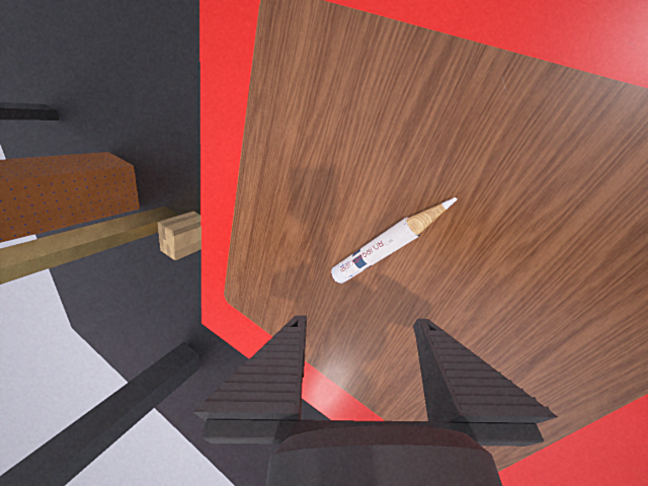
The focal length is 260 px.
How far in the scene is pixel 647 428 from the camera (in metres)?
0.170

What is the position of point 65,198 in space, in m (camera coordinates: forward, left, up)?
(1.589, 1.570, 0.267)

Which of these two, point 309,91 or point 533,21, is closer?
point 533,21

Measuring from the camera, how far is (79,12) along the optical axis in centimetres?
154.0

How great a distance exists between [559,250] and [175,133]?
5.932ft

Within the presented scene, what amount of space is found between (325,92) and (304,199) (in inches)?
3.33

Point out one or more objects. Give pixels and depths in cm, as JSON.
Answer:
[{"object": "marker", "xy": [388, 242], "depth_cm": 19.1}]

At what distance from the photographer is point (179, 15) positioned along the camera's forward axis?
1218mm

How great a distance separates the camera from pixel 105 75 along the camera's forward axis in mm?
1633

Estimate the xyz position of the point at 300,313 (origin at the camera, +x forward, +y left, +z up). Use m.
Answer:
(0.289, 0.026, -0.078)

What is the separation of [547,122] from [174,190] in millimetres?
1949

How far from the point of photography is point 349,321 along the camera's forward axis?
0.848 ft

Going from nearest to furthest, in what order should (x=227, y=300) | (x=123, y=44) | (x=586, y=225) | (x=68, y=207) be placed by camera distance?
(x=586, y=225)
(x=227, y=300)
(x=123, y=44)
(x=68, y=207)

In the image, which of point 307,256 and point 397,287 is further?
point 307,256

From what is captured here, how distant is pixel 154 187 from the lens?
182.2 cm

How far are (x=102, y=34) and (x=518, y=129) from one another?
2.257 m

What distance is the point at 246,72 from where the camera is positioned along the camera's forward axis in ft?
0.705

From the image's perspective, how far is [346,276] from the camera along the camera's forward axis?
0.728ft
